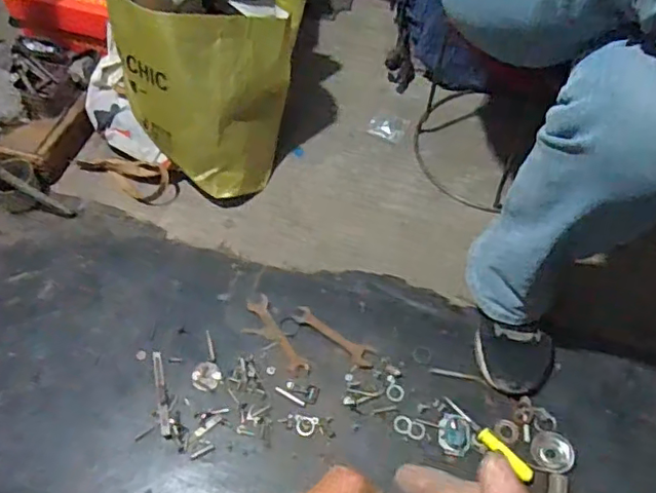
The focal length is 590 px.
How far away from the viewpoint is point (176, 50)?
29.06 inches

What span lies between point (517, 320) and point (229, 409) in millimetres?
371

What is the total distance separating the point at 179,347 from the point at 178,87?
349mm

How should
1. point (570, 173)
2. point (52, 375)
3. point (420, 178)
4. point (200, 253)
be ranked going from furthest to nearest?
point (420, 178)
point (200, 253)
point (52, 375)
point (570, 173)

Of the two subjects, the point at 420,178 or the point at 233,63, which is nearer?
the point at 233,63

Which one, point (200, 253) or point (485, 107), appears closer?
point (200, 253)

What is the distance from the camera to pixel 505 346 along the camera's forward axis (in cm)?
78.3

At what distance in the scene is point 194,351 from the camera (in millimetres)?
770

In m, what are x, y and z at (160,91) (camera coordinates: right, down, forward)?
(-0.230, -0.212, 0.788)

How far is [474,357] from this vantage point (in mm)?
781

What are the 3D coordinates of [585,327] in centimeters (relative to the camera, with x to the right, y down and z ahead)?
(33.0, 10.4, 80.6)

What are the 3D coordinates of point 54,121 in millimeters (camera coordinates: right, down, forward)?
(-439, -201, 907)

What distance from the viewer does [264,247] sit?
2.889 ft

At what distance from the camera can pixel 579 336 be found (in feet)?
2.628

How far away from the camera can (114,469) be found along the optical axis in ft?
2.235

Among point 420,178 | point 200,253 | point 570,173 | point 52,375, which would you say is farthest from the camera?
point 420,178

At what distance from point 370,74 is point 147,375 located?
649 mm

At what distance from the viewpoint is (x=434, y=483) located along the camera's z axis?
1.022 feet

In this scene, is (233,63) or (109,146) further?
(109,146)

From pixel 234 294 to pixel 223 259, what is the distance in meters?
0.061

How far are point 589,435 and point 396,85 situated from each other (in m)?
0.619

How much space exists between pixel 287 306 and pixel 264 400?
133mm

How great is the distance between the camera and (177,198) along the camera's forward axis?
909mm
